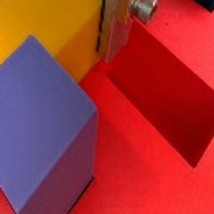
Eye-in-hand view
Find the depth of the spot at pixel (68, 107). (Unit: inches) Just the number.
2.9
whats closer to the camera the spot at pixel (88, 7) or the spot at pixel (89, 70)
spot at pixel (88, 7)
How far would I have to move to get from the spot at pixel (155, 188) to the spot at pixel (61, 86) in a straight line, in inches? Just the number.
2.7
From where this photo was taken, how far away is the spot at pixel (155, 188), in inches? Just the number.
4.9
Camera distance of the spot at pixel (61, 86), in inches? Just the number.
3.0
